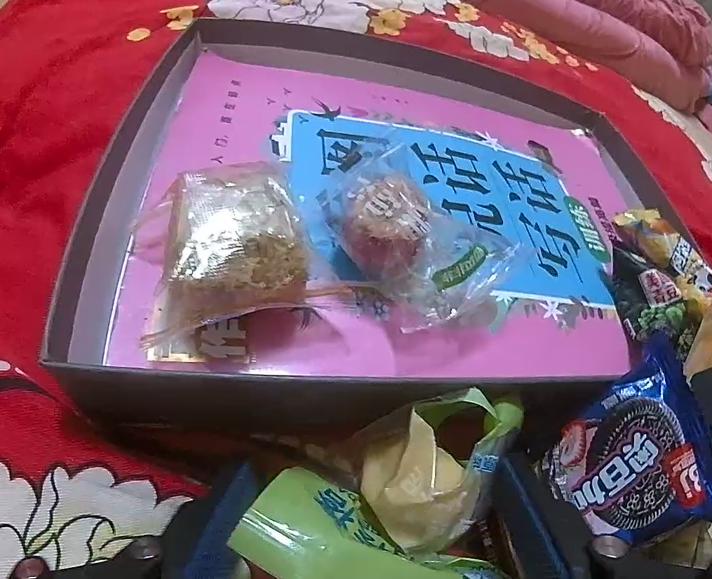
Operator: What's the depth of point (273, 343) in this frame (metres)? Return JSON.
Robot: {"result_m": 0.135}
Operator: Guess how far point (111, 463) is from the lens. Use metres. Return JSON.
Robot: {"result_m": 0.095}
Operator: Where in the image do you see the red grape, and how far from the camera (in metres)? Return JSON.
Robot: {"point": null, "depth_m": null}
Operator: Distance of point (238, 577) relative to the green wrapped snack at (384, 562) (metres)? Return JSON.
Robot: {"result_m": 0.039}
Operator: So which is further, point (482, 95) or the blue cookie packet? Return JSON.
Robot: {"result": "point (482, 95)"}
